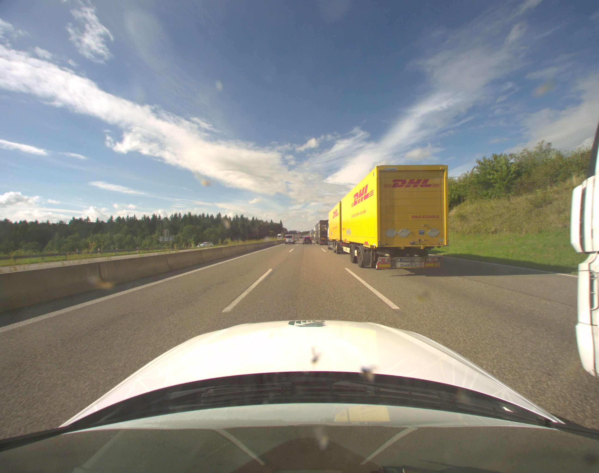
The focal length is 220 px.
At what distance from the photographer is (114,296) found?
593cm

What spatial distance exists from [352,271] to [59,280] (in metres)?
9.32

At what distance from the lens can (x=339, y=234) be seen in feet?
56.1

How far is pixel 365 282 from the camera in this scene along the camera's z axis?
7.17 m

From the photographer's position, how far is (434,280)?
7597mm

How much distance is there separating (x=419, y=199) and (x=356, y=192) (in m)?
3.55

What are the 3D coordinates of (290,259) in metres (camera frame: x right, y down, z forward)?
(-0.89, 1.58, 14.96)

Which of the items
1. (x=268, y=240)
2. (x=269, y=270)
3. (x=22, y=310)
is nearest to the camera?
(x=22, y=310)

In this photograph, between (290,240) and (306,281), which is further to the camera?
(290,240)

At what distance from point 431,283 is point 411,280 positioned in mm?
691

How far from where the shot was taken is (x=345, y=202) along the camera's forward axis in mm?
14163

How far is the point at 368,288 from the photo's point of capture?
252 inches

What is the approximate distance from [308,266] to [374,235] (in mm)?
3976

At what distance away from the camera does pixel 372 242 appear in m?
8.41

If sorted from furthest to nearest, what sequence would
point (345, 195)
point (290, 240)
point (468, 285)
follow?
point (290, 240) → point (345, 195) → point (468, 285)

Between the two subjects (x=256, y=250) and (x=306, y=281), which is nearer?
(x=306, y=281)

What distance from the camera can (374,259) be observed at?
32.7ft

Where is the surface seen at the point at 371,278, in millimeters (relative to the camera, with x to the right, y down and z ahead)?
(2414, 1516, 7930)

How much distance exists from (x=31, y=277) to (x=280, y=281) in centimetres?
632

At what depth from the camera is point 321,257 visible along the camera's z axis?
15755mm

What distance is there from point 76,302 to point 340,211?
14299mm

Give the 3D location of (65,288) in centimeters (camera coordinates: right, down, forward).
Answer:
(-651, 144, 614)

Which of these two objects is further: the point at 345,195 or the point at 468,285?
the point at 345,195
